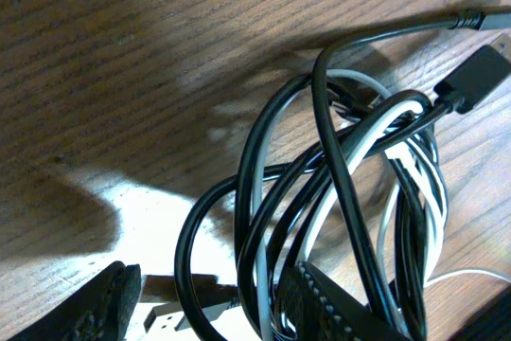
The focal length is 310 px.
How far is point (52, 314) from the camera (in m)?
0.063
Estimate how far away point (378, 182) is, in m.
0.149
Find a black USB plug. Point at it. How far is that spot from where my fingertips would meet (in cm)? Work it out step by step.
Where the fingertips would meet: pixel (210, 279), depth ≈ 9.5 cm
Black USB plug: pixel (472, 80), depth ≈ 11.1 cm
Ahead = object depth − fingertip depth = 11.1 − 9.5 = 1.6 cm
Right of the fingertips ≈ 9.6 cm
Down from the fingertips ≈ -6.7 cm
Total distance = √(ahead² + right² + down²) = √(1.6² + 9.6² + (-6.7)²) = 11.8 cm
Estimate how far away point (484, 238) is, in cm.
22.2
